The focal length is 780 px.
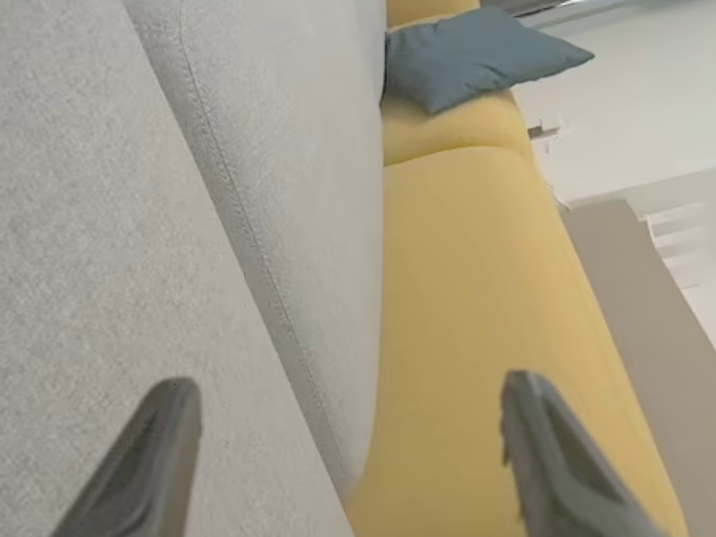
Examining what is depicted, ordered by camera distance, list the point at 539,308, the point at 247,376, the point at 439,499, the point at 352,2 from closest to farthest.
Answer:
the point at 247,376, the point at 439,499, the point at 539,308, the point at 352,2

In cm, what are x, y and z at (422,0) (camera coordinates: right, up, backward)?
(21.9, 91.0, -272.1)

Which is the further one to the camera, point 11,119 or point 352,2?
point 352,2

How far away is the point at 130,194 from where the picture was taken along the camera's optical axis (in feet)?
1.081

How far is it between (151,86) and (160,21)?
0.219 meters

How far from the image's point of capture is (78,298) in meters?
0.265

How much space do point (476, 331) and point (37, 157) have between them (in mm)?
921

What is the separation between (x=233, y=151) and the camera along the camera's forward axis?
25.09 inches

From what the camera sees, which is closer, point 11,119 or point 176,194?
point 11,119

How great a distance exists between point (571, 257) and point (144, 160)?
1.102 m

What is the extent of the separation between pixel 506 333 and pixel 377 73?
89.0cm

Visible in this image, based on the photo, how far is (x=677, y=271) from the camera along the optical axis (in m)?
2.078

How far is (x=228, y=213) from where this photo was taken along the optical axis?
64.2 cm

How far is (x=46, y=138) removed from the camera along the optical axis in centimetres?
27.4

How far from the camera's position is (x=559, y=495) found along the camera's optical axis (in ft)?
0.269

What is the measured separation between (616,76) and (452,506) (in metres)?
2.279

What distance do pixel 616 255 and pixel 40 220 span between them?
1732 millimetres

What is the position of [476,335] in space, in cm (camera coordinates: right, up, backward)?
(17.2, -9.7, -112.4)

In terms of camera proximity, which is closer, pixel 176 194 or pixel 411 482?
pixel 176 194

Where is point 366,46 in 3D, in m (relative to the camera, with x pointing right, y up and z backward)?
(0.018, 0.459, -1.653)

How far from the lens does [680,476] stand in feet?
3.965

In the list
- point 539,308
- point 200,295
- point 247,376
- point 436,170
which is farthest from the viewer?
point 436,170

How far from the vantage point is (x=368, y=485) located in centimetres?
90.5
